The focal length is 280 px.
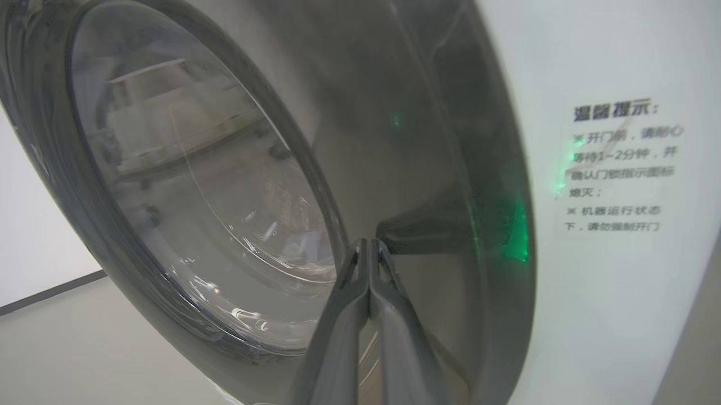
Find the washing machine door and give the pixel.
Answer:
[197, 185]

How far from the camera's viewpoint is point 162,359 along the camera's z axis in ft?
2.232

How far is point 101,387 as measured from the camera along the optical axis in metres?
0.646

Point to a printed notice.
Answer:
[617, 169]

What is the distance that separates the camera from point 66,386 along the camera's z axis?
0.666 metres

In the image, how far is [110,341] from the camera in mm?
776

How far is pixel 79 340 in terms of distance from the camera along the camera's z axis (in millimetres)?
809

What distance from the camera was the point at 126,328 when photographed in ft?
2.661

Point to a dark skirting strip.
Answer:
(51,291)
